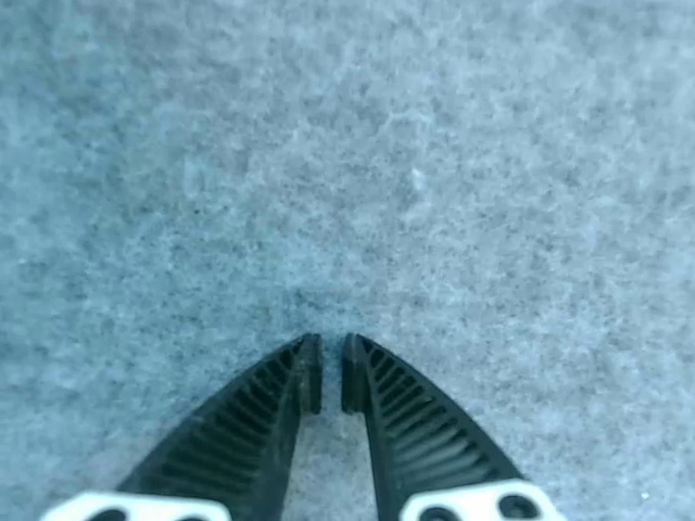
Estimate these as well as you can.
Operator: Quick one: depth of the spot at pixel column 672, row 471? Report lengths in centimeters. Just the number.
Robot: 13.5
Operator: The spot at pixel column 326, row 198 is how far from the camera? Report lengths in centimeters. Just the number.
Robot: 11.5
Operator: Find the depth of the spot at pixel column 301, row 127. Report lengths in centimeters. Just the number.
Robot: 11.3
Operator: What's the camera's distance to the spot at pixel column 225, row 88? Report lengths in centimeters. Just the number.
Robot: 11.0
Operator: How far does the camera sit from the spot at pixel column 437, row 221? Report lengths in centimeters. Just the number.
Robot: 12.0
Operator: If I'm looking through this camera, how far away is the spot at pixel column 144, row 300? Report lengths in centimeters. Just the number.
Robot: 11.4
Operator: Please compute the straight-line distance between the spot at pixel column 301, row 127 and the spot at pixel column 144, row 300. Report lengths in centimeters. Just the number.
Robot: 5.4
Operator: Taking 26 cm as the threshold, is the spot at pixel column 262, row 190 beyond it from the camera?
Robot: No
